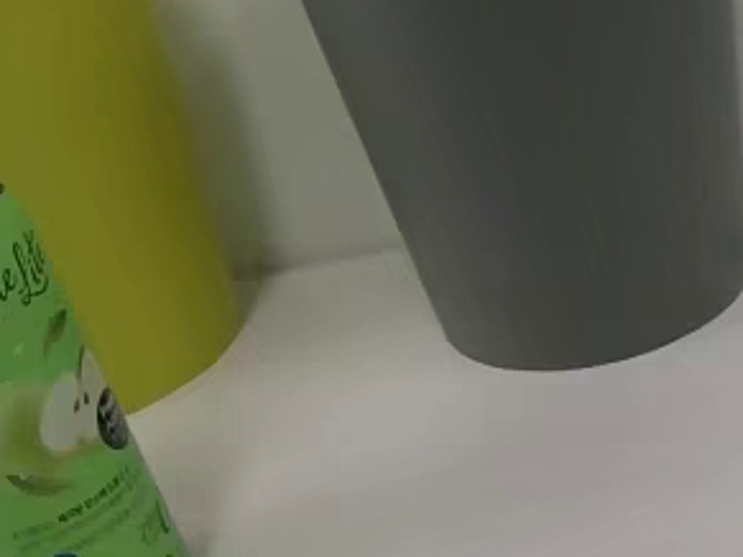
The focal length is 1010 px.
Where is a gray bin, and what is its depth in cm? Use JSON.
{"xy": [540, 62], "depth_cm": 38.1}
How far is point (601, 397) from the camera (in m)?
0.420
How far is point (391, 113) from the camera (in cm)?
41.5
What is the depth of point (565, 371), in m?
0.447
